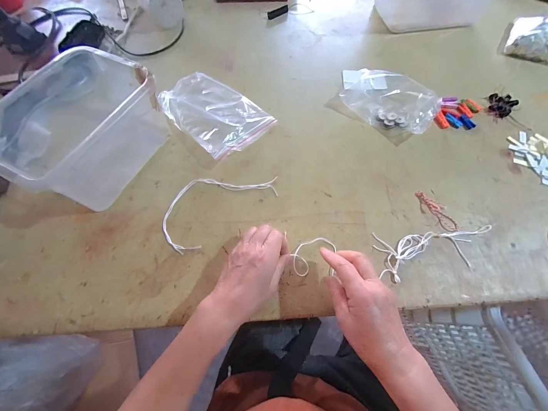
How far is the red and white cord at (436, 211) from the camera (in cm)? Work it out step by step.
Edge pixels: (414, 194), (458, 228)
Real size ~ 8.9 cm
Size in pixels = sqrt((458 - 414)**2 + (228 - 194)**2) = 56 px
Focal length ~ 240 px
Depth = focal length * real size / size in pixels = 240 * 8.9 / 56 = 38.1 cm
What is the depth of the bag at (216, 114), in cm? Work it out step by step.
Edge pixels: (188, 75), (241, 150)
Real size ~ 18.1 cm
Size in pixels = sqrt((241 - 188)**2 + (150 - 75)**2) = 92 px
Depth = focal length * real size / size in pixels = 240 * 18.1 / 92 = 47.2 cm
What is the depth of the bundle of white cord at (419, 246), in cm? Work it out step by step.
Edge pixels: (372, 235), (492, 226)
Real size ~ 18.2 cm
Size in pixels = sqrt((492 - 372)**2 + (235 - 226)**2) = 120 px
Depth = focal length * real size / size in pixels = 240 * 18.2 / 120 = 36.4 cm
